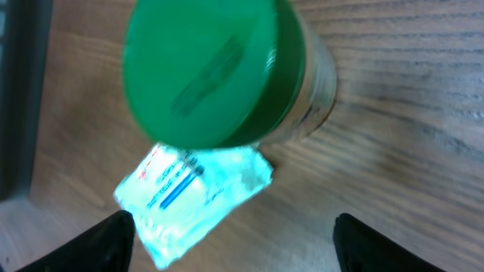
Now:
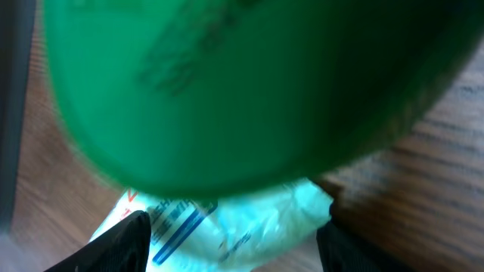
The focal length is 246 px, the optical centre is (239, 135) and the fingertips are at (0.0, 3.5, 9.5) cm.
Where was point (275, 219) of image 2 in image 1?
[239, 180]
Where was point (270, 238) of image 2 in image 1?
[235, 191]
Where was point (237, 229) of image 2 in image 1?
[216, 183]
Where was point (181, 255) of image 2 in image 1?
[179, 201]
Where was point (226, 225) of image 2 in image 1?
[209, 181]
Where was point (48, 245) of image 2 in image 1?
[67, 207]
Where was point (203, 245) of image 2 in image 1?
[193, 194]
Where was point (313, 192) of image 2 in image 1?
[264, 165]
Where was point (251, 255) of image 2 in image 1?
[223, 201]
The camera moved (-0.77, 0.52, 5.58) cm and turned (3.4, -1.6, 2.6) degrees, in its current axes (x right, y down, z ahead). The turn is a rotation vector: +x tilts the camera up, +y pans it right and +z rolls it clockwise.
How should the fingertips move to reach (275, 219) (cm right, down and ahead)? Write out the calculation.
In image 1: (239, 180)
Lens distortion: small
Without the rotation = (239, 180) rotated by (-3.4, 1.6, -2.6) degrees = (248, 195)
Disparity in x = 248 - 275 = -27 px
Pixels from centre = 248 - 239 = 9 px
Depth = (focal length * move right - pixels from centre * move ahead) / disparity = (246 * (-0.77) - 9 * 5.58) / (-27) = (-189.42 - 50.22) / (-27) = -239.64 / (-27) = 8.9 cm
Right of the camera = (x - centre x) * depth / focal length = (275 - 239) * 8.9 / 246 = 1.3 cm
Down from the camera = (y - centre y) * depth / focal length = (219 - 135) * 8.9 / 246 = 3.0 cm
Offset = (right, down, depth) - fingertips = (1.3, 3.0, 8.9) - (0.0, 3.5, 9.5) = (1.3, -0.5, -0.6) cm
Between the fingers? yes
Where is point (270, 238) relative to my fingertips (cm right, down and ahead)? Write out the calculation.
In image 1: (235, 191)
Lens distortion: small
Without the rotation = (235, 191) rotated by (-3.4, 1.6, -2.6) degrees = (245, 207)
Disparity in y = 207 - 238 = -31 px
Pixels from centre = 207 - 135 = 72 px
Depth = (focal length * move down - pixels from centre * move ahead) / disparity = (246 * 0.52 - 72 * 5.58) / (-31) = (127.92 - 401.76) / (-31) = -273.84 / (-31) = 8.8 cm
Right of the camera = (x - centre x) * depth / focal length = (270 - 239) * 8.8 / 246 = 1.1 cm
Down from the camera = (y - centre y) * depth / focal length = (238 - 135) * 8.8 / 246 = 3.7 cm
Offset = (right, down, depth) - fingertips = (1.1, 3.7, 8.8) - (0.0, 3.5, 9.5) = (1.1, 0.2, -0.7) cm
Between the fingers? yes
